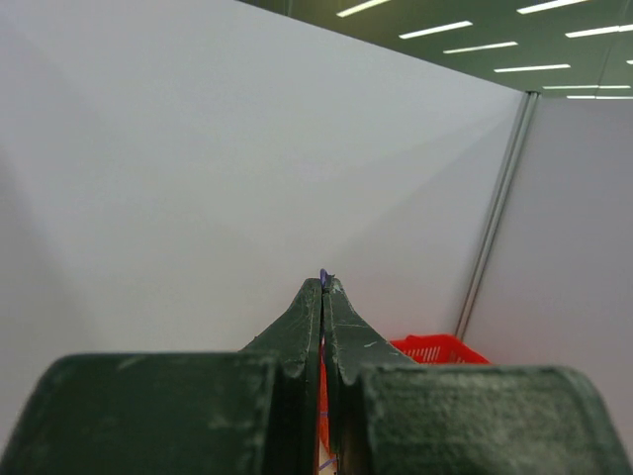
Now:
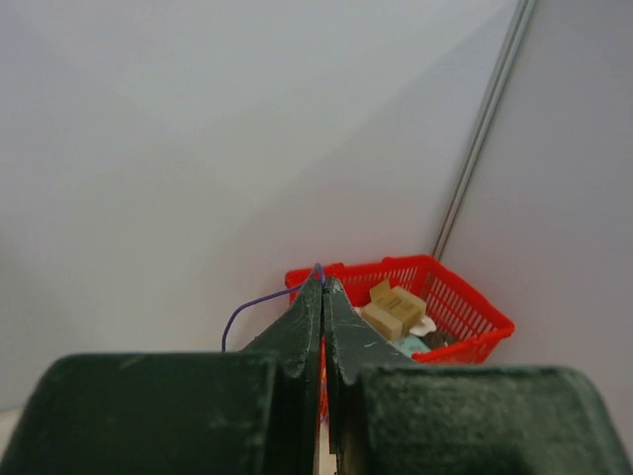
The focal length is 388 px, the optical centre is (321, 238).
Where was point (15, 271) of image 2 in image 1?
[87, 333]
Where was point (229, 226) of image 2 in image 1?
[268, 301]
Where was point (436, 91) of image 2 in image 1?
[450, 188]
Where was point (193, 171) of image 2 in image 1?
[242, 252]
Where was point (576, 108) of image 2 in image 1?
[574, 203]
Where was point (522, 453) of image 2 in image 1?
on the gripper
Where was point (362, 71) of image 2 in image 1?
[385, 173]
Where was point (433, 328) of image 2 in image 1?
hidden
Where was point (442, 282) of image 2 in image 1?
[465, 361]
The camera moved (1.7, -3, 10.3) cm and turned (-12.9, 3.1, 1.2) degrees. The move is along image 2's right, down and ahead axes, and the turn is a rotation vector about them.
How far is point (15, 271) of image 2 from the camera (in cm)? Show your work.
Same point in image 1: (87, 333)
Lens distortion: small
Corrected for the turn = (87, 333) rotated by (12.9, -3.1, -1.2) degrees = (66, 251)
Parallax in x = 66 − 15 = 51 px
Pixels from centre = 66 − 321 = -255 px
Depth = (focal length × move right − pixels from centre × move ahead) ÷ parallax = (388 × 1.7 − (-255) × 10.3) ÷ 51 = (659.6 − (-2626.5)) ÷ 51 = 3286.1 ÷ 51 = 64.4 cm
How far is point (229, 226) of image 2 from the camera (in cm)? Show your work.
Same point in image 1: (268, 301)
Lens distortion: small
Corrected for the turn = (268, 301) rotated by (12.9, -3.1, -1.2) degrees = (247, 215)
Parallax in x = 247 − 229 = 18 px
Pixels from centre = 247 − 321 = -74 px
Depth = (focal length × move right − pixels from centre × move ahead) ÷ parallax = (388 × 1.7 − (-74) × 10.3) ÷ 18 = (659.6 − (-762.2)) ÷ 18 = 1421.8 ÷ 18 = 79.0 cm
